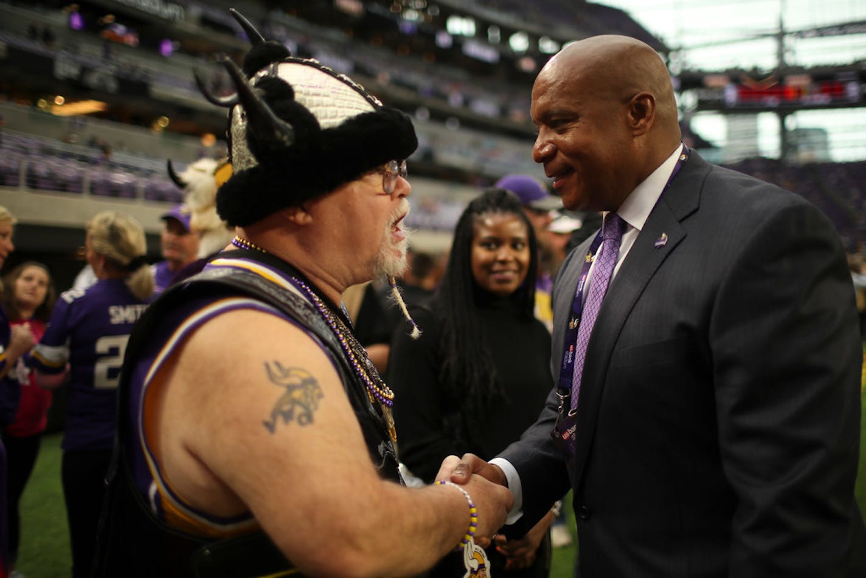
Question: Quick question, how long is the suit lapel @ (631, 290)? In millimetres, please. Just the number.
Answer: 473

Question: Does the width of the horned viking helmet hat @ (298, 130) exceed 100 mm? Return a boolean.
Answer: True

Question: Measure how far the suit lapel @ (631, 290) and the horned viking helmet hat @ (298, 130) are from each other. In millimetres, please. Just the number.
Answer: 479

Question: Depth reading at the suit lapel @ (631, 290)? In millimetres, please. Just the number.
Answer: 1151

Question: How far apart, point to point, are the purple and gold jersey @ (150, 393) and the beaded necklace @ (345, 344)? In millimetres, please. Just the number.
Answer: 249

